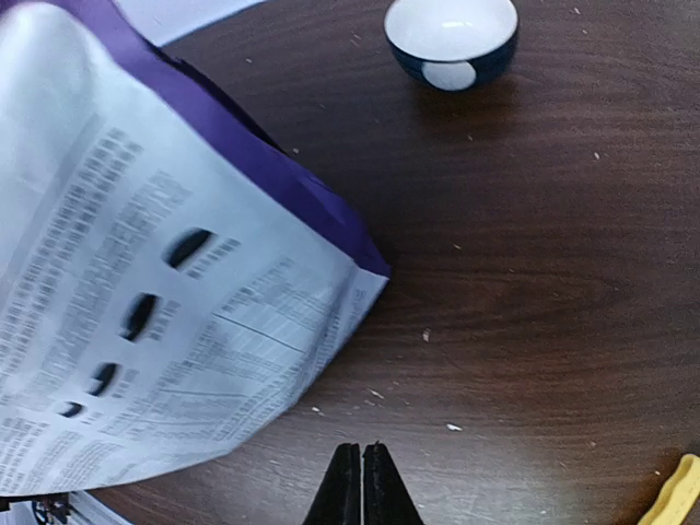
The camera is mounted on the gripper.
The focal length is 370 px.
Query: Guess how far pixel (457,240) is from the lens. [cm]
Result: about 26.7 cm
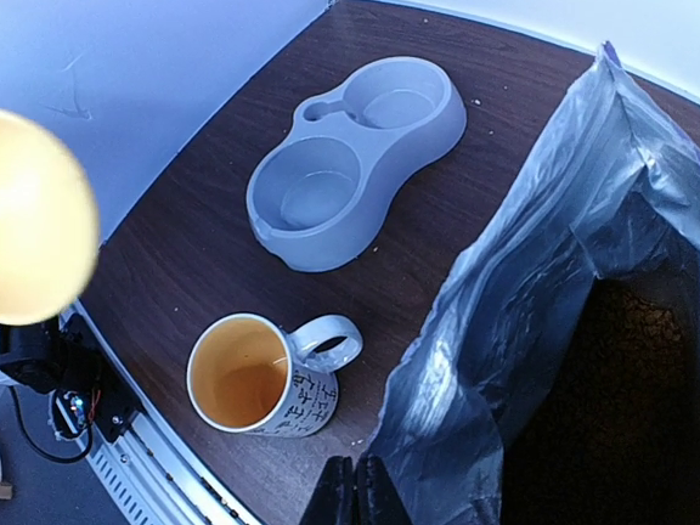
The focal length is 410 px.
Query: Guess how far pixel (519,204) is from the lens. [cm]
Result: about 12.5 cm
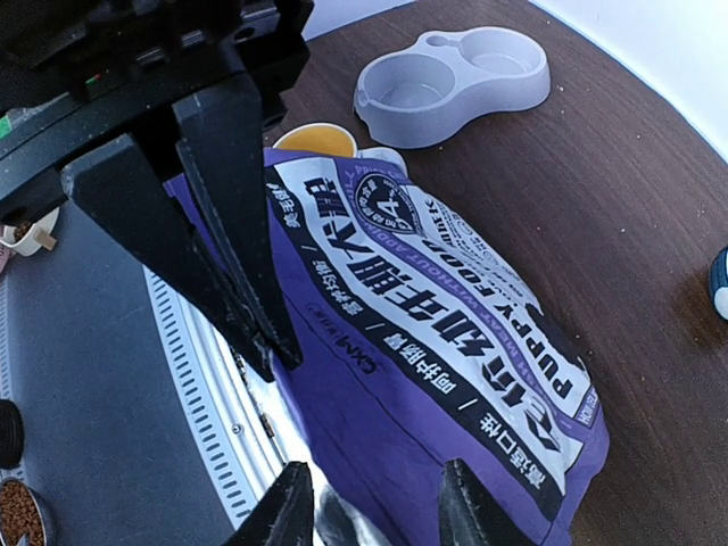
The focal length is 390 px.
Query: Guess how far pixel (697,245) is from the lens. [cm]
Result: about 37.2 cm
